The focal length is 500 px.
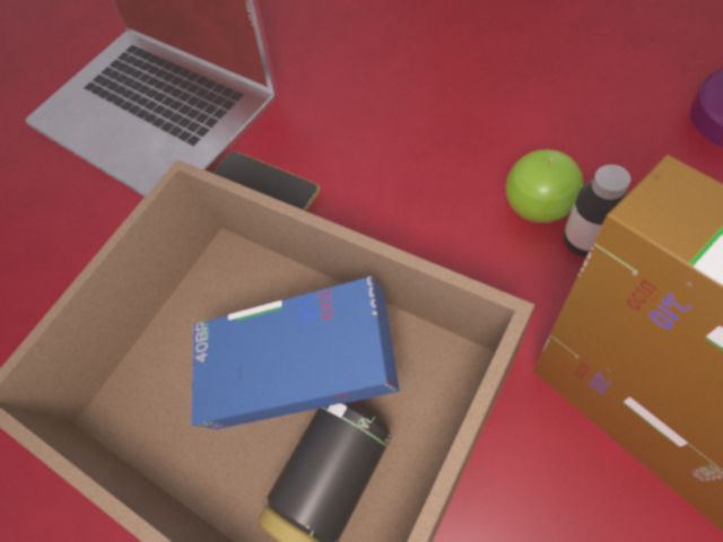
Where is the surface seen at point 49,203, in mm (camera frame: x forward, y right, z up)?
(719, -446, 96)

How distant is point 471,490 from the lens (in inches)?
18.15

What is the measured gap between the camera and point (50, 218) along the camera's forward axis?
2.313 feet

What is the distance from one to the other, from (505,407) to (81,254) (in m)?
0.561

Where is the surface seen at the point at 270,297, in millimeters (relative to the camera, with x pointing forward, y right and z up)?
(586, -106, -31)

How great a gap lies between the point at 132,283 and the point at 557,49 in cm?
63.2

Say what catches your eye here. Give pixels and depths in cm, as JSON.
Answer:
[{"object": "box", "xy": [293, 356], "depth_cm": 43.3}, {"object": "bottle", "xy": [594, 208], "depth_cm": 48.1}, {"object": "jar", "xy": [325, 475], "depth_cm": 41.6}, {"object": "laptop", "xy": [165, 89], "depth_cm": 77.4}]

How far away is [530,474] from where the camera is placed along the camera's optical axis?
45.9 centimetres

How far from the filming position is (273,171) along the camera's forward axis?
668 mm

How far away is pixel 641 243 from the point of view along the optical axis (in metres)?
0.252

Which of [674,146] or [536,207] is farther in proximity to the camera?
[674,146]

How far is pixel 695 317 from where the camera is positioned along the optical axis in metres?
0.259

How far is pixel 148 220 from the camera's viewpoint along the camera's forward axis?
533 mm

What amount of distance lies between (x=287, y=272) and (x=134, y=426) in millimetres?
233

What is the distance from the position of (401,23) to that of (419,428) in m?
0.608

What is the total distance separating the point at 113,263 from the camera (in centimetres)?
51.5

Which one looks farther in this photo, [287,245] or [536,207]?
[287,245]

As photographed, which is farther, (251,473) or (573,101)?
(573,101)
